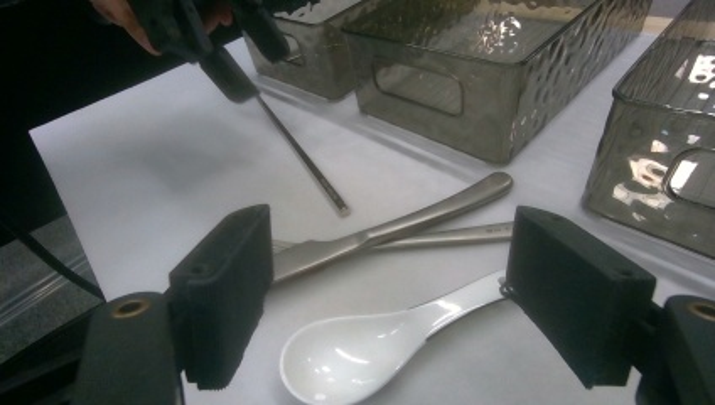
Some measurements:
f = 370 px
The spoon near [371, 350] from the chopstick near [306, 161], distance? 17 centimetres
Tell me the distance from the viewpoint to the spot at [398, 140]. 30 centimetres
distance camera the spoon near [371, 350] 18 centimetres
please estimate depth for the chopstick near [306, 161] 30 centimetres
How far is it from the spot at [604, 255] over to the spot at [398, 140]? 24 centimetres
